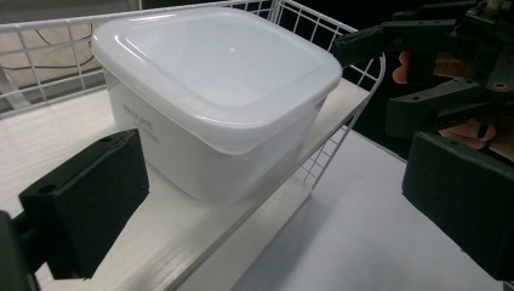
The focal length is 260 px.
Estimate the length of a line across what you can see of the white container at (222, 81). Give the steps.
Real size ≈ 13.8 cm
Edge pixels: (94, 33), (298, 145)
Apparent size = √((298 − 94)² + (145 − 33)²) = 233 px
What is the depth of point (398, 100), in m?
0.128
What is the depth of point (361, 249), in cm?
38.5
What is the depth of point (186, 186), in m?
0.144
